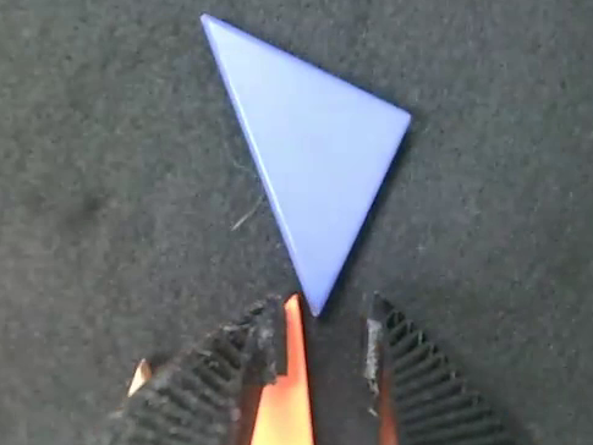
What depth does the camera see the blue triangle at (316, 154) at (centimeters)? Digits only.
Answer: 12.8
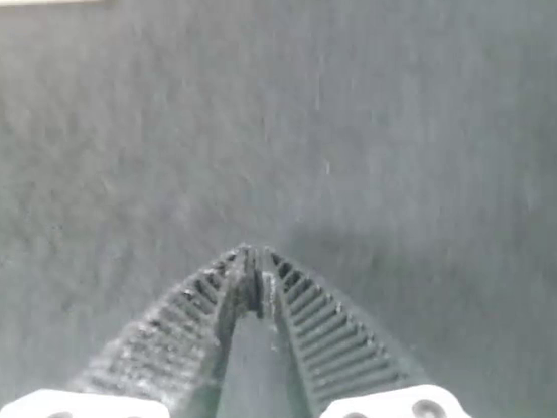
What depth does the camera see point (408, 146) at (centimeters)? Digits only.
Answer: 15.1
